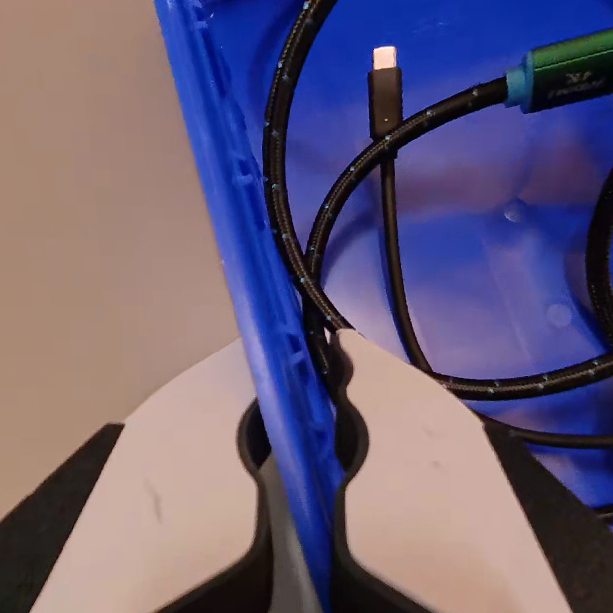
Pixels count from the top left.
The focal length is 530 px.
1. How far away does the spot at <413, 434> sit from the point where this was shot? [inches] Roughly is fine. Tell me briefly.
Along the camera's viewing axis, the spot at <413, 434> is 4 in out.
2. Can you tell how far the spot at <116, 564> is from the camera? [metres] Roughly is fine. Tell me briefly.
The range from the camera to the spot at <116, 564> is 0.07 m.
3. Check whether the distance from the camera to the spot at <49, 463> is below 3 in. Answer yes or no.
No.
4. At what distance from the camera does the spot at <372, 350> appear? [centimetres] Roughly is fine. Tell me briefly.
Seen from the camera, the spot at <372, 350> lies at a depth of 11 cm.
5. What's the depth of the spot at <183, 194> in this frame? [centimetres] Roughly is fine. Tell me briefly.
In this image, the depth of the spot at <183, 194> is roughly 22 cm.
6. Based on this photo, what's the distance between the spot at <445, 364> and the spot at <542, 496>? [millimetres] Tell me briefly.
The 3D distance between the spot at <445, 364> and the spot at <542, 496> comes to 114 mm.
